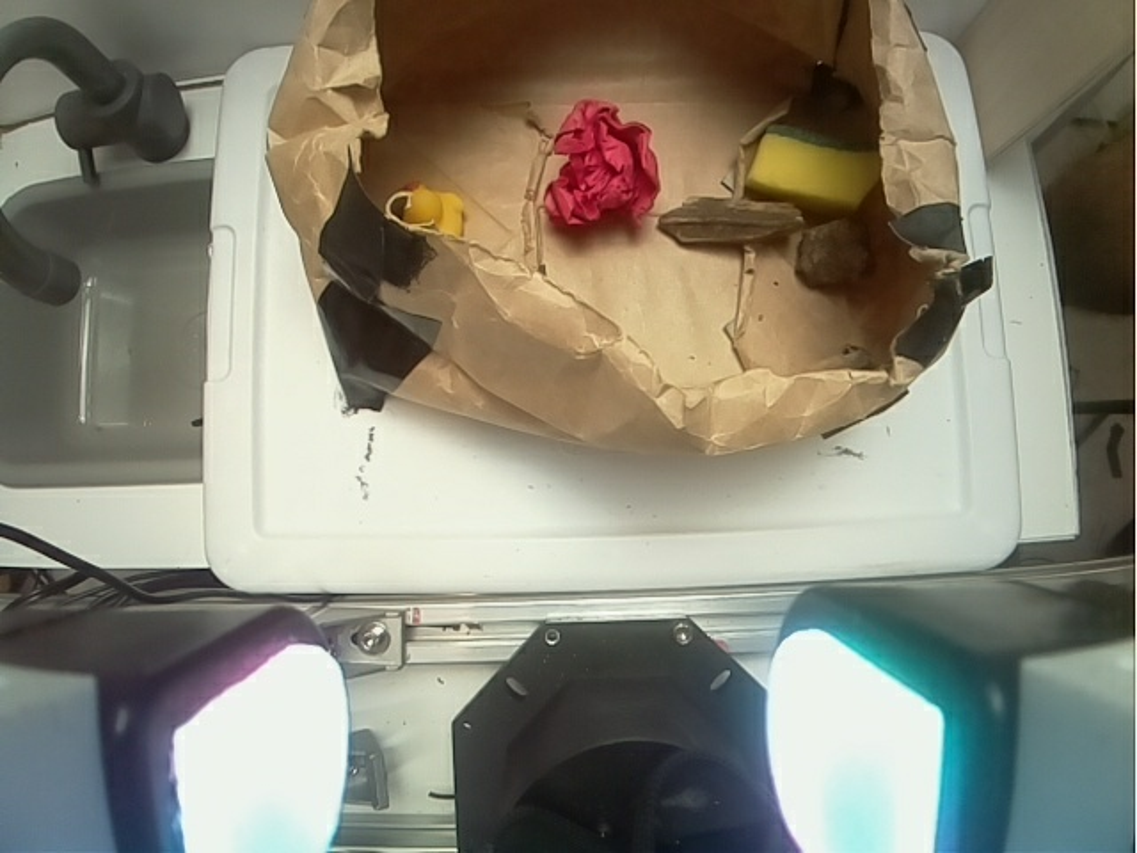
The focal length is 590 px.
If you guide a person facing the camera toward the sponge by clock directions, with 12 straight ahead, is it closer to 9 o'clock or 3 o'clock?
9 o'clock
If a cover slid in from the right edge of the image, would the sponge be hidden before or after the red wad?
before
